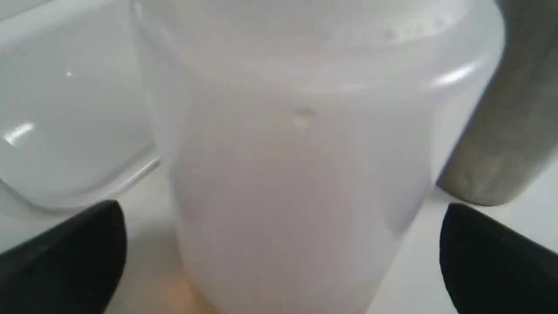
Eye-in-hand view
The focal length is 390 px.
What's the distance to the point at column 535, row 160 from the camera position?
I'd say 196 millimeters.
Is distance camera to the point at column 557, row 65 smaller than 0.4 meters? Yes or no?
yes
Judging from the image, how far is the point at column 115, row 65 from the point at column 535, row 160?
Best guess: 266 millimeters.
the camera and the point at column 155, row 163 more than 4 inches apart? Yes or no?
yes
